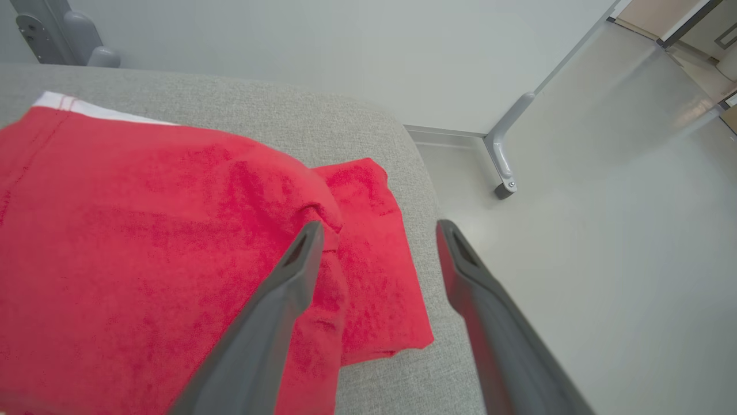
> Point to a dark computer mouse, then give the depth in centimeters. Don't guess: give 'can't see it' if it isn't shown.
can't see it
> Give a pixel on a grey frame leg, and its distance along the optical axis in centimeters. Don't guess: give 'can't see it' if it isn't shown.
[498, 151], 83.7cm
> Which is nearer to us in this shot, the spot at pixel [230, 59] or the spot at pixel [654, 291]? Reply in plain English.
The spot at pixel [230, 59] is closest.
